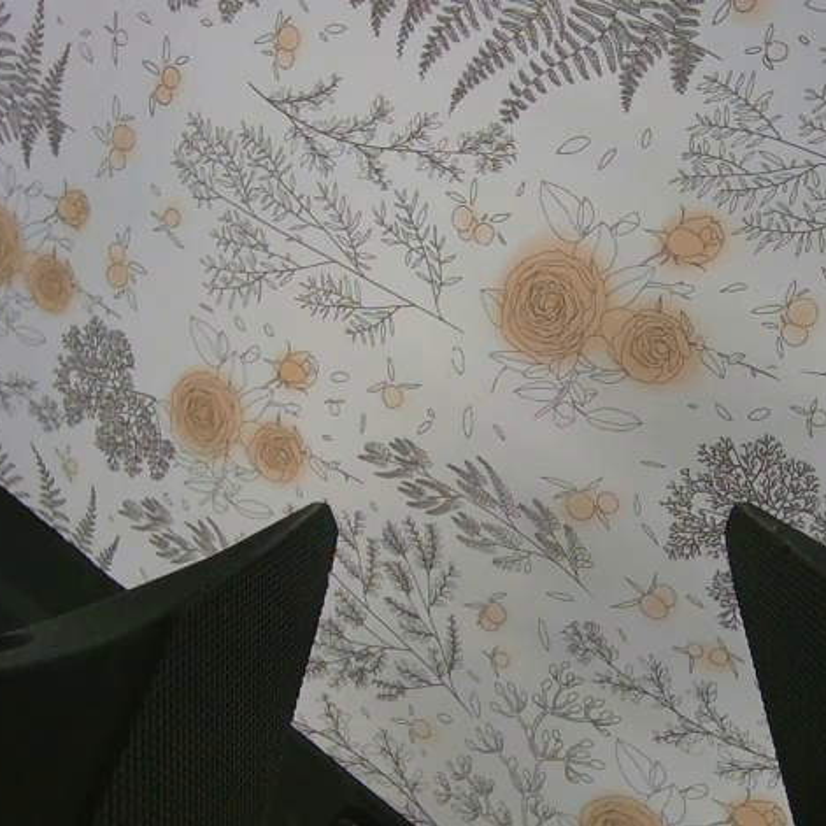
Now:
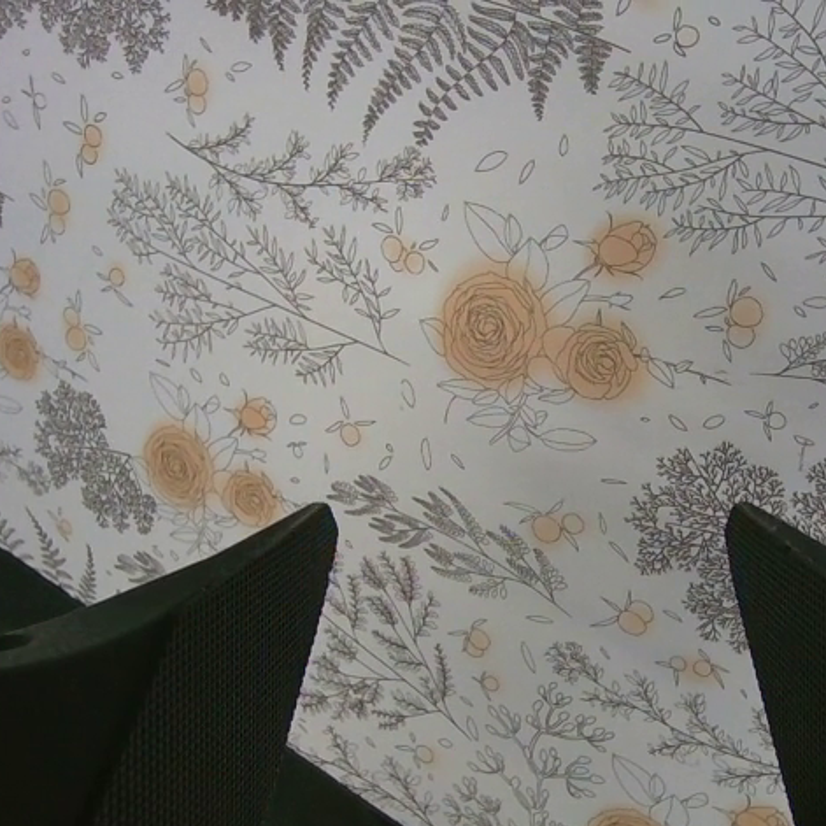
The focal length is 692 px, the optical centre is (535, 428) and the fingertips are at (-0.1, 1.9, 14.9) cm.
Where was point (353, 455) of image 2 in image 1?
[393, 417]
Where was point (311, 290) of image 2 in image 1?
[374, 250]
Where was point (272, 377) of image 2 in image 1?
[320, 333]
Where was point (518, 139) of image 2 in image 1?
[602, 127]
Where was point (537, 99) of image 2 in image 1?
[626, 92]
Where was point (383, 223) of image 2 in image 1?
[457, 193]
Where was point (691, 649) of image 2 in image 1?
[710, 637]
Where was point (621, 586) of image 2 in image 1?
[648, 569]
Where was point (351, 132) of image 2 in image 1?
[438, 103]
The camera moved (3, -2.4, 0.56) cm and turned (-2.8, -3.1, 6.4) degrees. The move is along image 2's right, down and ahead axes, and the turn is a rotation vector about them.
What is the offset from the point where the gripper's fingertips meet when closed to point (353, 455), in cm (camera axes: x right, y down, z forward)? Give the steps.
In image 1: (393, 417)
Lens distortion: small
Without the rotation = (393, 417) rotated by (2.8, 3.1, -6.4) degrees = (429, 397)
Parallax in x = 429 - 353 = 76 px
Pixels from centre = 429 - 535 = -106 px
Depth = (focal length × move right - pixels from centre × move ahead) / parallax = (692 × 3 - (-106) × 0.56) / 76 = (2076 - (-59.36)) / 76 = 2135.36 / 76 = 28.1 cm
Right of the camera = (x - centre x) × depth / focal length = (353 - 535) × 28.1 / 692 = -7.4 cm
Down from the camera = (y - centre y) × depth / focal length = (455 - 428) × 28.1 / 692 = 1.1 cm
Offset = (right, down, depth) - fingertips = (-7.4, 1.1, 28.1) - (-0.1, 1.9, 14.9) = (-7.3, -0.8, 13.2) cm
Between the fingers? no
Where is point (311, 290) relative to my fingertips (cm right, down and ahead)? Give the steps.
In image 1: (374, 250)
Lens distortion: small
Without the rotation = (374, 250) rotated by (2.8, 3.1, -6.4) degrees = (390, 233)
Parallax in x = 390 - 311 = 79 px
Pixels from centre = 390 - 535 = -145 px
Depth = (focal length × move right - pixels from centre × move ahead) / parallax = (692 × 3 - (-145) × 0.56) / 79 = (2076 - (-81.2)) / 79 = 2157.2 / 79 = 27.3 cm
Right of the camera = (x - centre x) × depth / focal length = (311 - 535) × 27.3 / 692 = -8.8 cm
Down from the camera = (y - centre y) × depth / focal length = (290 - 428) × 27.3 / 692 = -5.4 cm
Offset = (right, down, depth) - fingertips = (-8.8, -5.4, 27.3) - (-0.1, 1.9, 14.9) = (-8.7, -7.3, 12.4) cm
Between the fingers? no
